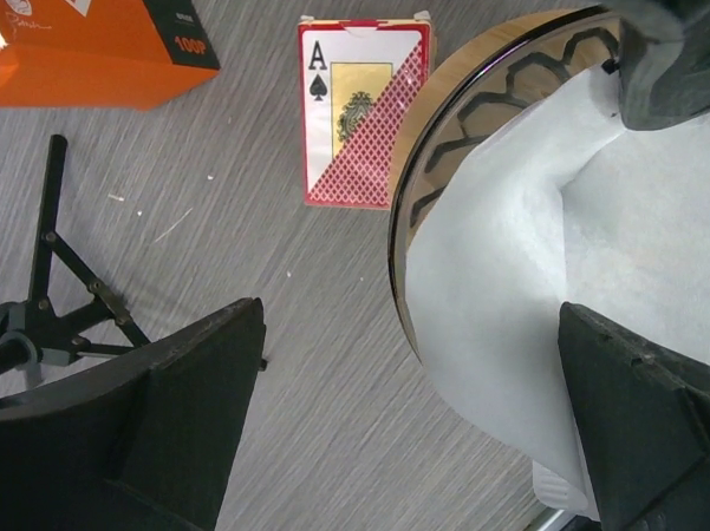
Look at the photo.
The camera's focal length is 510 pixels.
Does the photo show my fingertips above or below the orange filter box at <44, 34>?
below
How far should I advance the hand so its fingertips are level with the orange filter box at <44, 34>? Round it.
0.08 metres
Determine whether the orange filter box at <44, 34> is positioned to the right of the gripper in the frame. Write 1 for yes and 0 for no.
0
